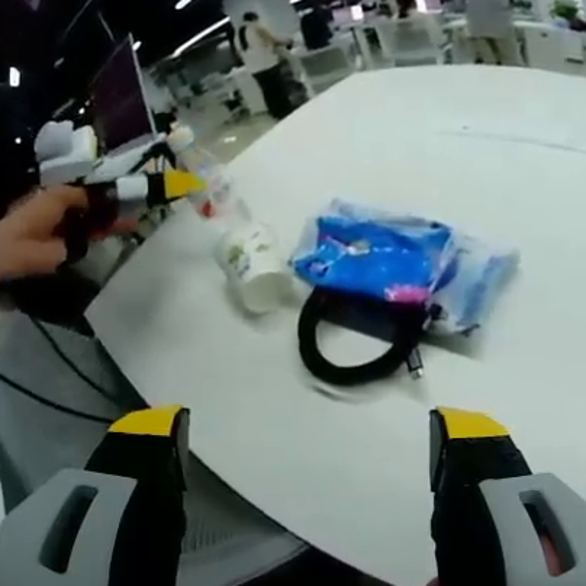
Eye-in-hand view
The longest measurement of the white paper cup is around 9.2 centimeters.
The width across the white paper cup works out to 6.1 centimeters.
